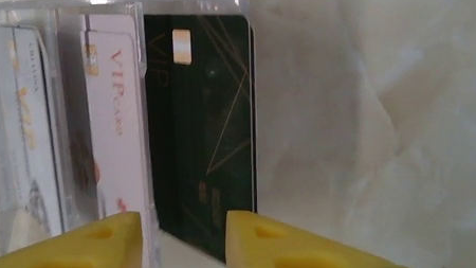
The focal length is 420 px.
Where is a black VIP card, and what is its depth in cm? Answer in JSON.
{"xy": [199, 54], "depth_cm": 13.6}
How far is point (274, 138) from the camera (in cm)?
19.6
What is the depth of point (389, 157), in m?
0.194
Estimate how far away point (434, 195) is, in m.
0.196
